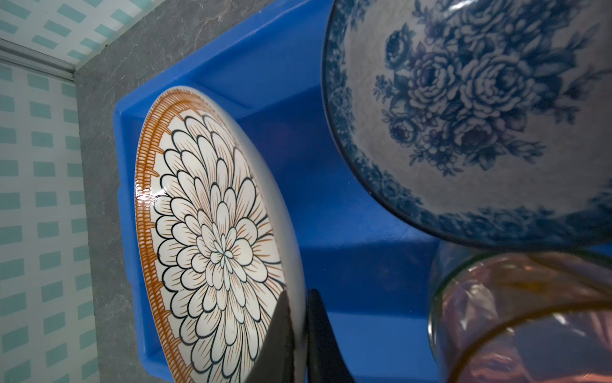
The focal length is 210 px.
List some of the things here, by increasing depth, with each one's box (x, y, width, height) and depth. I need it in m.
1. blue floral plate: [322, 0, 290, 249]; 0.104 m
2. blue plastic tray: [114, 0, 324, 382]; 0.201 m

